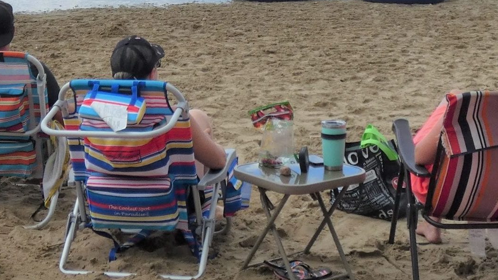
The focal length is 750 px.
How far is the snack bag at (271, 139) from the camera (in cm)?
343.0
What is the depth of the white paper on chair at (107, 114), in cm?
305.3
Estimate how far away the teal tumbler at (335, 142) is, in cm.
330.3
